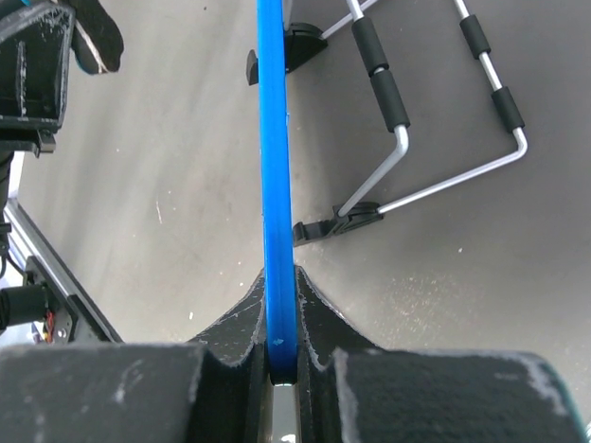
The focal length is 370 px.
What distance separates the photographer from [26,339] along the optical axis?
27.32 inches

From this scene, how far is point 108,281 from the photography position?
0.525m

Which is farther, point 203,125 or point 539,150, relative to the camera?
point 203,125

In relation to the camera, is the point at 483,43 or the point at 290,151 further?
the point at 290,151

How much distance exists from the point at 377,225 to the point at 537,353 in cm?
12.8

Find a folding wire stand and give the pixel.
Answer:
[391, 100]

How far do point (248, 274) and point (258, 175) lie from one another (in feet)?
0.316

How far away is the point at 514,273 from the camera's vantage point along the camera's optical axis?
22.7 cm

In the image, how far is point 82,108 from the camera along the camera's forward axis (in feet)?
1.843

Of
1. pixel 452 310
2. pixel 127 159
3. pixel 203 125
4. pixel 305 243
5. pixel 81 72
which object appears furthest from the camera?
pixel 81 72

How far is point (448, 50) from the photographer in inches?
9.78

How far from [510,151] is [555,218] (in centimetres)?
4.7

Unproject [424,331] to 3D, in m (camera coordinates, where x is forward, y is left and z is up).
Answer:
(0.261, -0.091, -0.078)

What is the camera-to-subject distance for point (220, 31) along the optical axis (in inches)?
14.92

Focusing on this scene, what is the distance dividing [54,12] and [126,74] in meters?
0.292

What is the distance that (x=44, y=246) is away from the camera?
647 mm

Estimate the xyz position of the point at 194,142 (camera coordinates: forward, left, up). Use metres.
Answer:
(0.405, 0.110, 0.086)

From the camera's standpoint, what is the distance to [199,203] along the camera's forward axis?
0.402 metres
